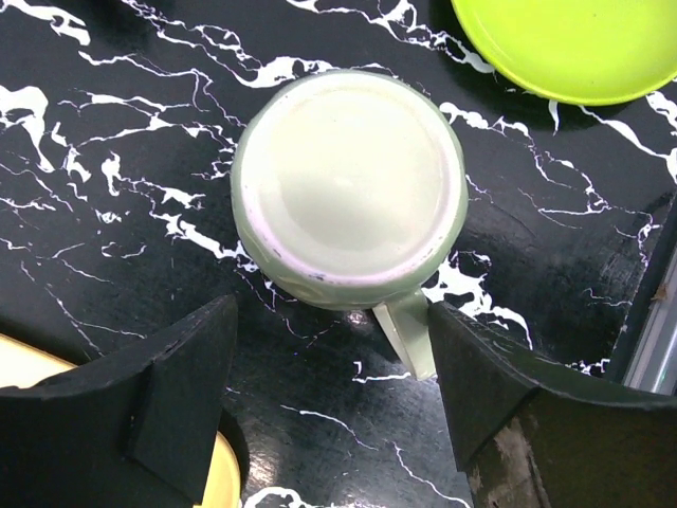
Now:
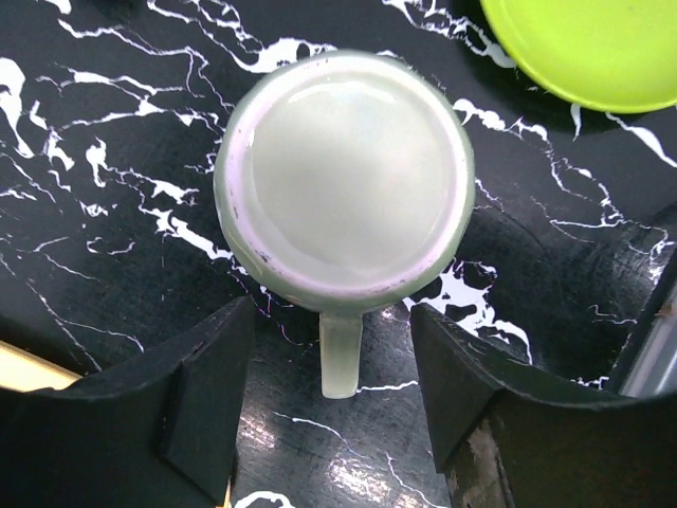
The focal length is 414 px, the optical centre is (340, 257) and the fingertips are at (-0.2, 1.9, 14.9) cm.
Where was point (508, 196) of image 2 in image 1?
[496, 188]
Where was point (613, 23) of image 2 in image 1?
[580, 29]
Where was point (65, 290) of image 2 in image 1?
[80, 293]
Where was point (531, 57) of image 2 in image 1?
[508, 62]
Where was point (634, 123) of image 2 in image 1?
[609, 117]
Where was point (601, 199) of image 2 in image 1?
[585, 187]
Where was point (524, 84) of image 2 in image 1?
[502, 86]
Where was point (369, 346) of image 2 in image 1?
[372, 336]
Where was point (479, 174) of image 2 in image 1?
[468, 169]
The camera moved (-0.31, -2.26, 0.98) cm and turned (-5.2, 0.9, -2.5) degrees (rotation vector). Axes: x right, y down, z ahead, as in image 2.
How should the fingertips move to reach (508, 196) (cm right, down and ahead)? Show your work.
In image 1: (496, 188)
Lens distortion: small
With the camera's turn undone = (496, 188) rotated by (5.2, -0.9, 2.5) degrees = (495, 156)
Shift in y = 156 - 196 = -40 px
Pixels from centre = 156 - 257 = -101 px
Depth = (focal length * move down - pixels from centre * move ahead) / shift = (414 * (-2.26) - (-101) * 0.98) / (-40) = (-935.64 - (-98.98)) / (-40) = -836.66 / (-40) = 20.9 cm
Right of the camera = (x - centre x) * depth / focal length = (508 - 340) * 20.9 / 414 = 8.5 cm
Down from the camera = (y - centre y) * depth / focal length = (196 - 257) * 20.9 / 414 = -3.1 cm
From the fingertips = (right, down, depth) - fingertips = (8.5, -3.1, 20.9) - (-0.2, 1.9, 14.9) = (8.7, -5.0, 6.0) cm
Between the fingers? no
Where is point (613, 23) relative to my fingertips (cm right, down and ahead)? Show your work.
In image 1: (580, 29)
Lens distortion: small
With the camera's turn undone = (580, 29) rotated by (5.2, -0.9, 2.5) degrees = (595, -9)
Shift in y = -9 - 23 = -32 px
Pixels from centre = -9 - 257 = -266 px
Depth = (focal length * move down - pixels from centre * move ahead) / shift = (414 * (-2.26) - (-266) * 0.98) / (-32) = (-935.64 - (-260.68)) / (-32) = -674.96 / (-32) = 21.1 cm
Right of the camera ~ 14.1 cm
Down from the camera ~ -12.1 cm
From the fingertips = (right, down, depth) - fingertips = (14.1, -12.1, 21.1) - (-0.2, 1.9, 14.9) = (14.3, -14.0, 6.2) cm
Between the fingers? no
